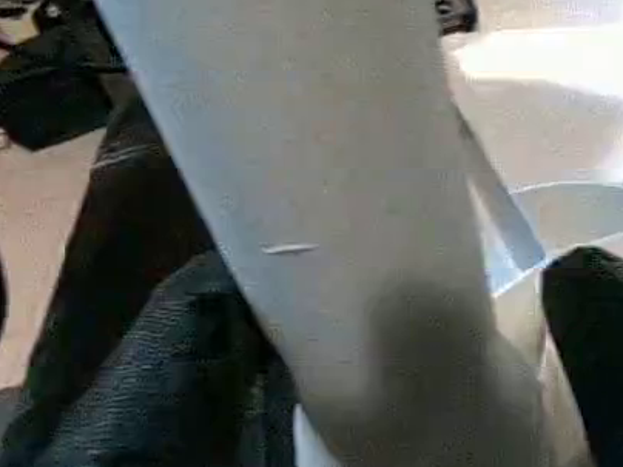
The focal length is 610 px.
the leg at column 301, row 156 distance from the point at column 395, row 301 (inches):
1.0
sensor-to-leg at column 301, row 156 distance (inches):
2.7
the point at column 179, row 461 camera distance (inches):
2.8
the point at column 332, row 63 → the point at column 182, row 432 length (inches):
1.8
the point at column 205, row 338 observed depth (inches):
3.1
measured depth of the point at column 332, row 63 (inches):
2.5
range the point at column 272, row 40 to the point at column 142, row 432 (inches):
1.7
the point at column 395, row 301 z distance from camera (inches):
3.2
